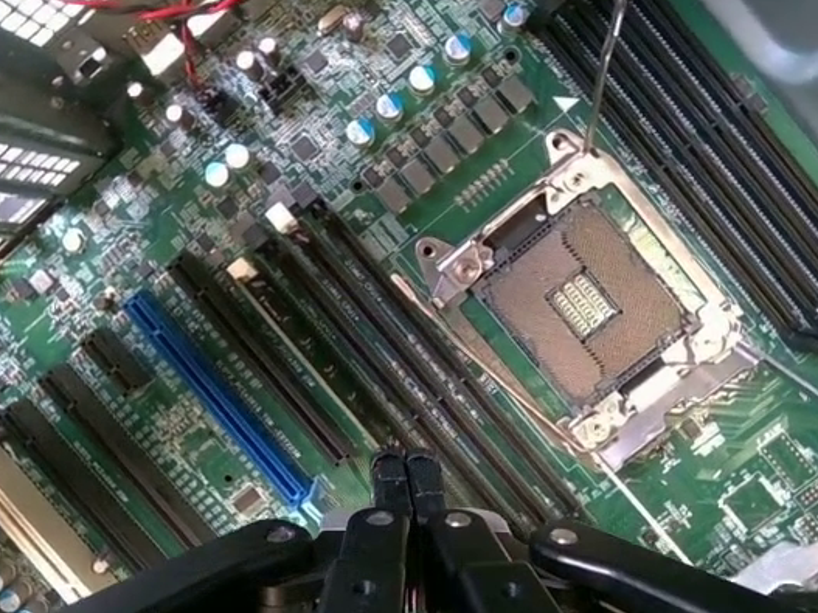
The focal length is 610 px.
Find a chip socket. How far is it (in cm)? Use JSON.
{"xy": [578, 295], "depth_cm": 20.6}
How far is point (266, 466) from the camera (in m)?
0.207
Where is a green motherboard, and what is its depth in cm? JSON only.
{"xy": [747, 469], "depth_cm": 20.7}
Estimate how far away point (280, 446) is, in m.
0.215
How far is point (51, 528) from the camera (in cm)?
21.4
